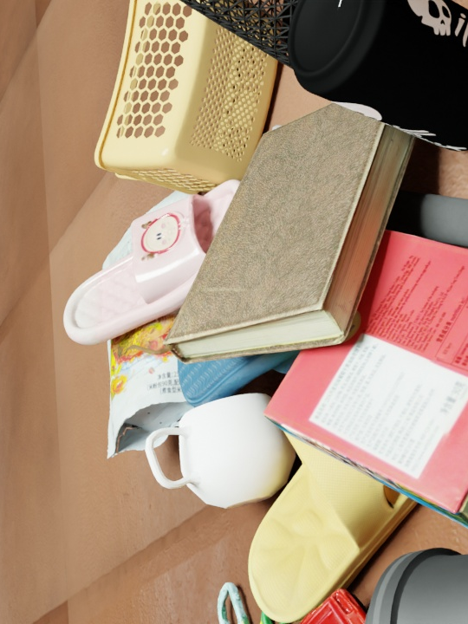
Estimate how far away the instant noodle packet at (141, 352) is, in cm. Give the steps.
Edge pixels: (129, 229), (133, 450)
Actual size parallel to the image plane ≈ 21.5 cm
Size in the image = √((133 - 129)² + (450 - 229)²) = 221 px
Focal length ≈ 800 px
Depth = focal length · actual size / size in the image = 800 · 21.5 / 221 = 77.8 cm
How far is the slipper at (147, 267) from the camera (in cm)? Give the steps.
Edge pixels: (231, 180), (91, 344)
Actual size parallel to the image plane ≈ 19.6 cm
Size in the image = √((231 - 91)² + (344 - 180)²) = 216 px
Depth = focal length · actual size / size in the image = 800 · 19.6 / 216 = 72.6 cm
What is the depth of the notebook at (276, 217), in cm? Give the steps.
Edge pixels: (334, 103), (213, 359)
Actual size parallel to the image plane ≈ 19.8 cm
Size in the image = √((334 - 213)² + (359 - 103)²) = 283 px
Depth = focal length · actual size / size in the image = 800 · 19.8 / 283 = 56.0 cm
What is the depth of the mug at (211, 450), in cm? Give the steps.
Edge pixels: (144, 450), (295, 451)
Actual size parallel to the image plane ≈ 11.5 cm
Size in the image = √((295 - 144)² + (451 - 450)²) = 151 px
Depth = focal length · actual size / size in the image = 800 · 11.5 / 151 = 60.9 cm
